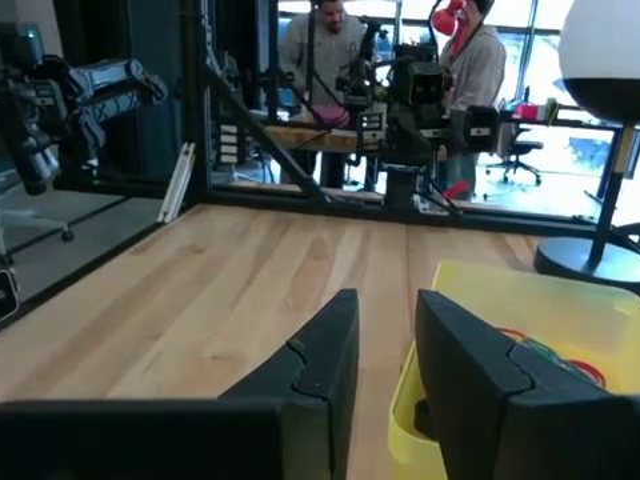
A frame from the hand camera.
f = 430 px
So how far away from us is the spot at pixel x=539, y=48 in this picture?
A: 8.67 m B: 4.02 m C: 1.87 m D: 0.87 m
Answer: B: 4.02 m
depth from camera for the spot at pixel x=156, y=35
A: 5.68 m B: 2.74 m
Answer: B: 2.74 m
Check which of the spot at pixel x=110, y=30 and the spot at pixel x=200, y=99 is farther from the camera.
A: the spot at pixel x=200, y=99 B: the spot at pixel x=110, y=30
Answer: B: the spot at pixel x=110, y=30
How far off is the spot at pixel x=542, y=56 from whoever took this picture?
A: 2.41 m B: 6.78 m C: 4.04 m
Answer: C: 4.04 m
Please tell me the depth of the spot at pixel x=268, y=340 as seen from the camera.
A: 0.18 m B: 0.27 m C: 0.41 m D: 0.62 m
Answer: C: 0.41 m
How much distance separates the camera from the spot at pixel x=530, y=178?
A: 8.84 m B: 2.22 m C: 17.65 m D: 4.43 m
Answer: D: 4.43 m
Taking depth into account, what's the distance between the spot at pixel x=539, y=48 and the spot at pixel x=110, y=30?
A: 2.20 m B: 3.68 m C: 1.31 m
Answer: B: 3.68 m
